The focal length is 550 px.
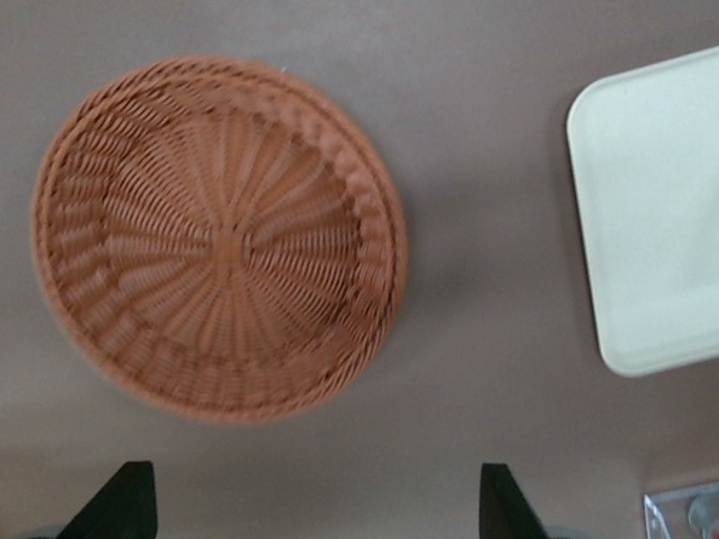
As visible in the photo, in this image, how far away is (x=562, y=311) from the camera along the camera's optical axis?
0.50m

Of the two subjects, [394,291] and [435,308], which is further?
[435,308]

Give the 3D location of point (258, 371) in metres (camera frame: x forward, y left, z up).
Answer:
(0.495, 0.090, -0.092)

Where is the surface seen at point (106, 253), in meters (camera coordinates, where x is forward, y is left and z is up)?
(0.475, 0.217, 0.014)

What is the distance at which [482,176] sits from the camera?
468 mm

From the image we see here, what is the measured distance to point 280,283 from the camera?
48.2 cm

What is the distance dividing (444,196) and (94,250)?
0.30m

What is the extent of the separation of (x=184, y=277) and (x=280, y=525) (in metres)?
0.28

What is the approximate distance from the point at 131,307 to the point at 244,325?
3.94 inches

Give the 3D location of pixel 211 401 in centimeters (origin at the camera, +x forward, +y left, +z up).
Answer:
(47.8, 12.9, -11.5)

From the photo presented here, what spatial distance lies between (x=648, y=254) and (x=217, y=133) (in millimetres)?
382

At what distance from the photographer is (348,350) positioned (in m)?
0.47

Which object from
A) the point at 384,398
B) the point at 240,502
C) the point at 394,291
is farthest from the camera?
the point at 240,502

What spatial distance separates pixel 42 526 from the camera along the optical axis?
22.51 inches

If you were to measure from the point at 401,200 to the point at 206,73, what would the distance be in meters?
0.18

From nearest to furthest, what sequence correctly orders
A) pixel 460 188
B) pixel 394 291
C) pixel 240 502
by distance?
pixel 394 291, pixel 460 188, pixel 240 502

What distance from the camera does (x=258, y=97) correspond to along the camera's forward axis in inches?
16.36

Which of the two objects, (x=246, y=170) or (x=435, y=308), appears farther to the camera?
(x=435, y=308)

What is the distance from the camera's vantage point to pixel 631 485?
55.2 centimetres

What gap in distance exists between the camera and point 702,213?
1.557ft

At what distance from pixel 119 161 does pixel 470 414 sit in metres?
0.39

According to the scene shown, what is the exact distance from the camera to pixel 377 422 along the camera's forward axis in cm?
53.4
